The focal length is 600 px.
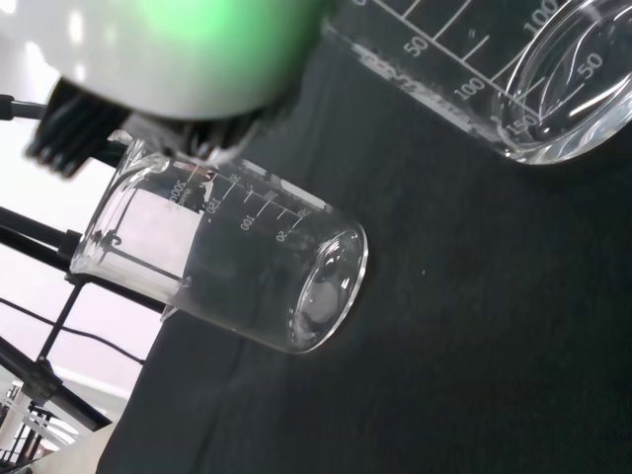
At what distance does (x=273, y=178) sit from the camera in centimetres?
24.0

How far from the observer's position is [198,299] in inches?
8.97

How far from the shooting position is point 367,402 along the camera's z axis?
19.0 cm

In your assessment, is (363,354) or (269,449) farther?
(269,449)

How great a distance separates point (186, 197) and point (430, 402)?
4.24 inches

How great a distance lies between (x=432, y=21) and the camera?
0.425 feet

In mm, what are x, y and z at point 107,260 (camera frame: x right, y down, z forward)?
(-72, 7, 207)

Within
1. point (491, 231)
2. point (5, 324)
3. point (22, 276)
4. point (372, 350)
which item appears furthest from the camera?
point (22, 276)

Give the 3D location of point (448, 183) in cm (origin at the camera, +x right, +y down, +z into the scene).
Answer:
(4.5, -1.9, 20.8)

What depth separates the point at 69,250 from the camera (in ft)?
2.614

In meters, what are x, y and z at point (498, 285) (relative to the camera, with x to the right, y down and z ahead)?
(0.048, 0.013, 0.161)

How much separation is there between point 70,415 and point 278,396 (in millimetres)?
495

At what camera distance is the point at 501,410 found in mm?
140

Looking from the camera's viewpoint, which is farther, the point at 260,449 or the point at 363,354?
the point at 260,449

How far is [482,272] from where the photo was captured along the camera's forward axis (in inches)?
6.65

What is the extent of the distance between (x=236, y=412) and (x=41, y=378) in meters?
0.436

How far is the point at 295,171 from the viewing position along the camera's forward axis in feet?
1.255

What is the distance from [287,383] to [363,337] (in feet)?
0.177

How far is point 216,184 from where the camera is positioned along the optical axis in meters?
0.219

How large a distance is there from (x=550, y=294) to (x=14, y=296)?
218.3 centimetres

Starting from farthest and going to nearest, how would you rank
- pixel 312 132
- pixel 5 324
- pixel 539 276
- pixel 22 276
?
pixel 22 276 → pixel 5 324 → pixel 312 132 → pixel 539 276

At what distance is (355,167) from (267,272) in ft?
0.268
